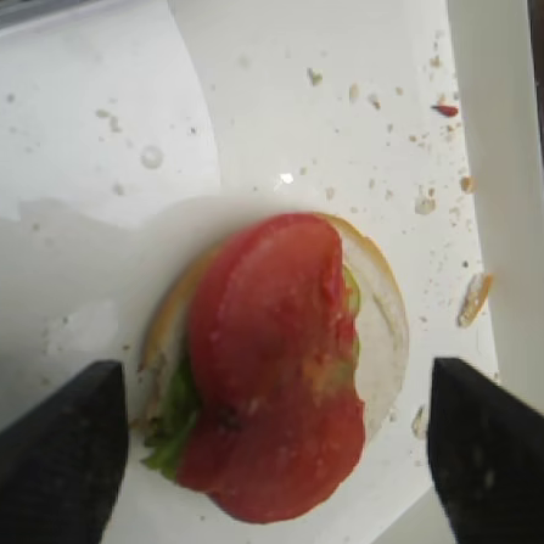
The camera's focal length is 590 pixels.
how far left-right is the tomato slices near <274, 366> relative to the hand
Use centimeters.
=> left by 0.1
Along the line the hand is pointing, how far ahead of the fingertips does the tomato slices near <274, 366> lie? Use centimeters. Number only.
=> 2.7
